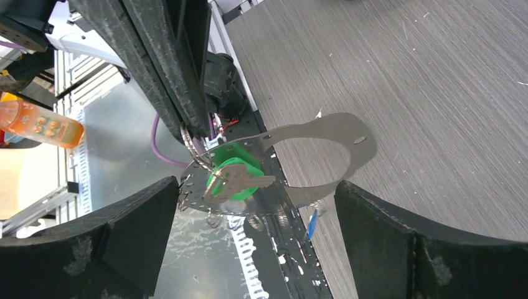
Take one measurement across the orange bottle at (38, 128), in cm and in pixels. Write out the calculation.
Physical size: about 7.7 cm
Opposite edges: (35, 140), (44, 109)
Apparent size = sqrt((44 - 35)^2 + (140 - 109)^2) = 32 px
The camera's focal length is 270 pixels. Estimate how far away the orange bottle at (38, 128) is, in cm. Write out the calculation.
Distance = focal length * physical size / apparent size = 270 * 7.7 / 32 = 65.0 cm
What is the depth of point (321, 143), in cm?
46.6
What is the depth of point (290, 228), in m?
0.448
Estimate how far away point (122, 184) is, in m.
0.618
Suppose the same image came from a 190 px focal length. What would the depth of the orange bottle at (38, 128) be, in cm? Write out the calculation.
Distance = focal length * physical size / apparent size = 190 * 7.7 / 32 = 45.7 cm
